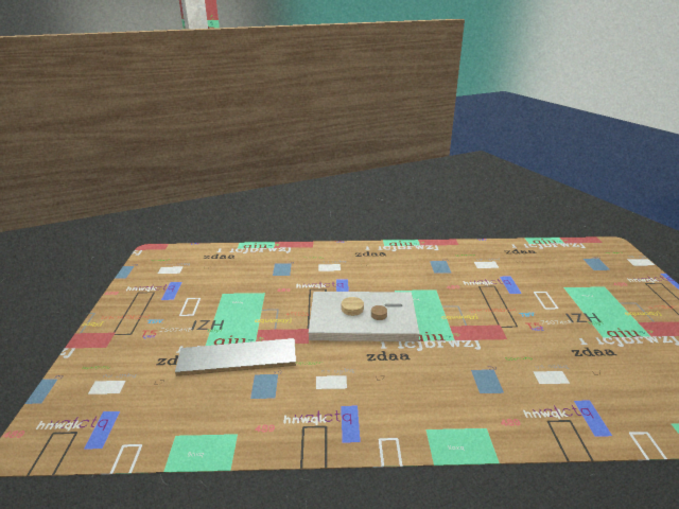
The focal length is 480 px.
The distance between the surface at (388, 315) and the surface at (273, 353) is 12 cm.
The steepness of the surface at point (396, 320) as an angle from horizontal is 0°.
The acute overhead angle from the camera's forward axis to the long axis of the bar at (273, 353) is 83°.
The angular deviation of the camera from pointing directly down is 60°.
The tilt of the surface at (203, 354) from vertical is 90°.
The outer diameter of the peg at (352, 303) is 2 cm.
